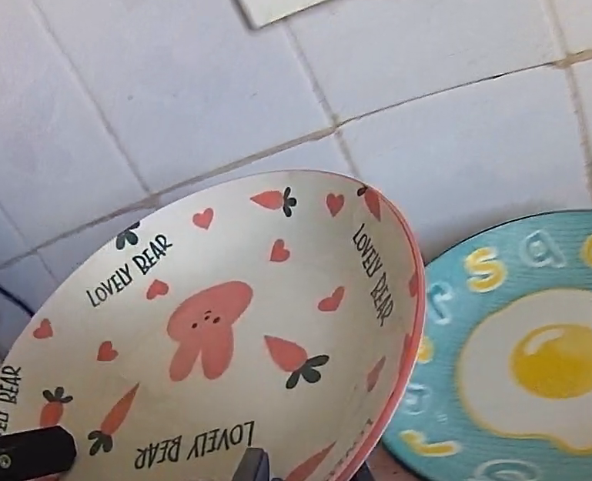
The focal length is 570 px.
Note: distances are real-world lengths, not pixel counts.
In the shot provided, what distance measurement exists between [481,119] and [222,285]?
8.12 inches

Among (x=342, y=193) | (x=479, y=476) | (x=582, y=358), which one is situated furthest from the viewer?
(x=582, y=358)

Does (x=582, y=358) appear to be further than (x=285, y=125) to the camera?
No

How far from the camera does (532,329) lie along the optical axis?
0.294 meters

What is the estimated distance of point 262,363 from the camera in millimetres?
191

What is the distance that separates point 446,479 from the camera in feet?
0.717

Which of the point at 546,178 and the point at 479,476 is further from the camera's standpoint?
the point at 546,178

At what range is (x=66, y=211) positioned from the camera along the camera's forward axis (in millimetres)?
459

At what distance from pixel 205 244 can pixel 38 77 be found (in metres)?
0.253

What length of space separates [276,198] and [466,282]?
15.9 cm

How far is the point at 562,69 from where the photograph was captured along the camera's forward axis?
309 mm

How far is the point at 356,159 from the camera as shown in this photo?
1.238 ft

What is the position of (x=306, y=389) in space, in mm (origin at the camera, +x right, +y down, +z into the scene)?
(3, 46, 171)

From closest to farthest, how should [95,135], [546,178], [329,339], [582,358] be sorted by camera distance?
[329,339], [582,358], [546,178], [95,135]

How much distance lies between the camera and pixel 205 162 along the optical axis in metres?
0.404

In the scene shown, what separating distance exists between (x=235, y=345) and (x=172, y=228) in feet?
0.228

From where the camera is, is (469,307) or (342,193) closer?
(342,193)

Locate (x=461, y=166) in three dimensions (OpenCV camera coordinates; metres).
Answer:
(0.107, -0.050, 0.362)

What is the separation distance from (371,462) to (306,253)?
5.57 inches

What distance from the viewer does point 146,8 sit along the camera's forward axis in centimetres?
34.7

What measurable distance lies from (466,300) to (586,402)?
10.7 cm

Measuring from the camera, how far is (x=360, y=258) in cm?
18.6

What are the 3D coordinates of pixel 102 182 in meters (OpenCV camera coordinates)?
(-0.152, -0.049, 0.434)
